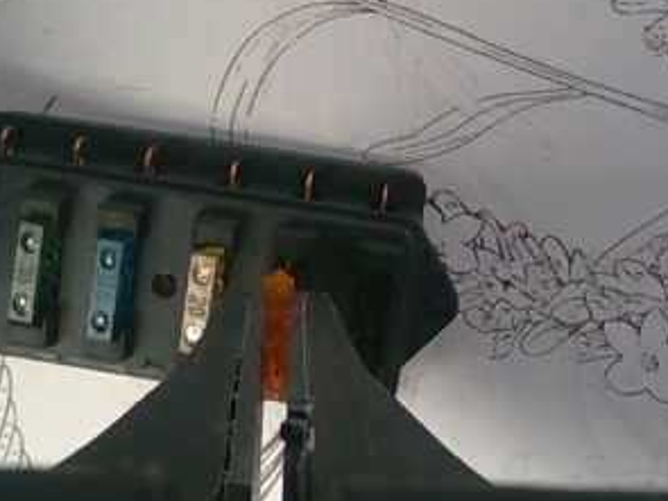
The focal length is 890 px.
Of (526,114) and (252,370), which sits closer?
(252,370)

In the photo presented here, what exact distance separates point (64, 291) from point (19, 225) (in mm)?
16

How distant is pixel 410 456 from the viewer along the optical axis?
83 millimetres

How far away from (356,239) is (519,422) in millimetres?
63

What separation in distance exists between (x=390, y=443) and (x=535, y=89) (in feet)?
0.387

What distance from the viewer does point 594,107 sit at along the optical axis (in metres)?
0.186

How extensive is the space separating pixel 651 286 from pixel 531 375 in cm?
3.1

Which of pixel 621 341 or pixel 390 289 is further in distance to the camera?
pixel 621 341

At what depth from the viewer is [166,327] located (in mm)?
172

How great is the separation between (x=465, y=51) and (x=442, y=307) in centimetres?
5.3

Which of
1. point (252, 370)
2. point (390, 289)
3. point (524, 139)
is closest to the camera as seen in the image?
point (252, 370)

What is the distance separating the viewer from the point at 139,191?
0.170m

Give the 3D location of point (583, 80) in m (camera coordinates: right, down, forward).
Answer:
(0.051, -0.035, 0.185)

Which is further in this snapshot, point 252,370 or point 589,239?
point 589,239

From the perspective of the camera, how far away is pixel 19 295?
16.8 centimetres

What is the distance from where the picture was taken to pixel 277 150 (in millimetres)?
184

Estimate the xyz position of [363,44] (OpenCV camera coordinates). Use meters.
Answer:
(0.006, -0.043, 0.185)

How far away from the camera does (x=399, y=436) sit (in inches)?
3.48

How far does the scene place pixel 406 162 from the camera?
0.189m

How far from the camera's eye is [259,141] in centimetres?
19.0

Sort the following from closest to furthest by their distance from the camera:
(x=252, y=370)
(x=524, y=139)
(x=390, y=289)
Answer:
(x=252, y=370) → (x=390, y=289) → (x=524, y=139)

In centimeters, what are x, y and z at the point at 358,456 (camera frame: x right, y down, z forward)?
(0.2, 1.9, 8.2)

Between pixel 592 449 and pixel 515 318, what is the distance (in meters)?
0.034
